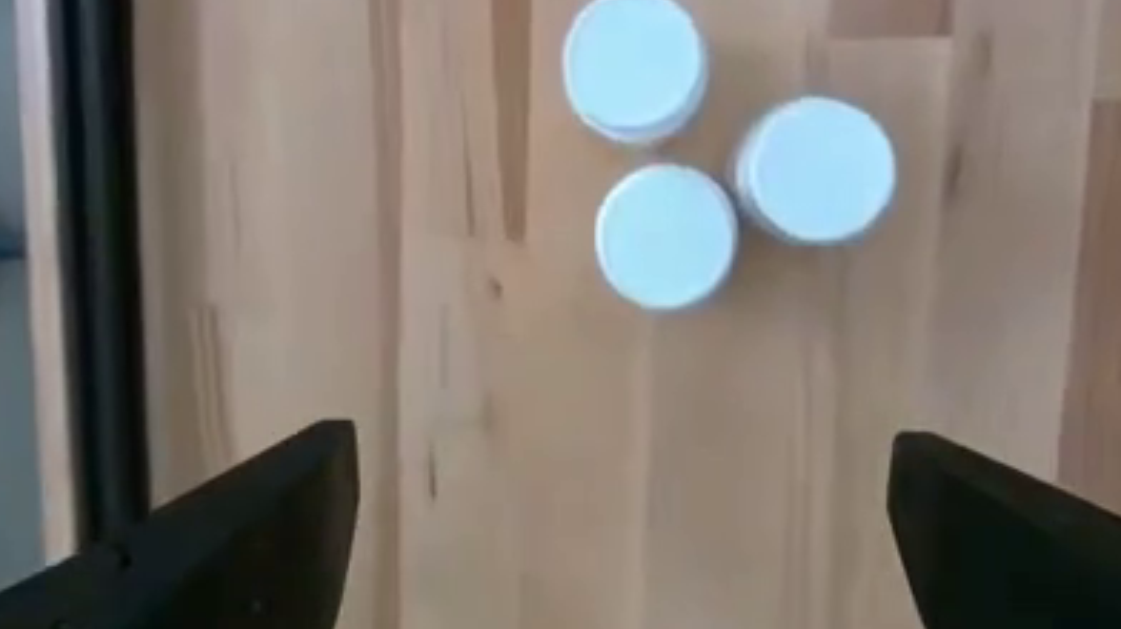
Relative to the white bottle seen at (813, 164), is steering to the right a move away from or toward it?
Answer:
toward
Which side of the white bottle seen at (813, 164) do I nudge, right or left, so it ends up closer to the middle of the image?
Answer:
right
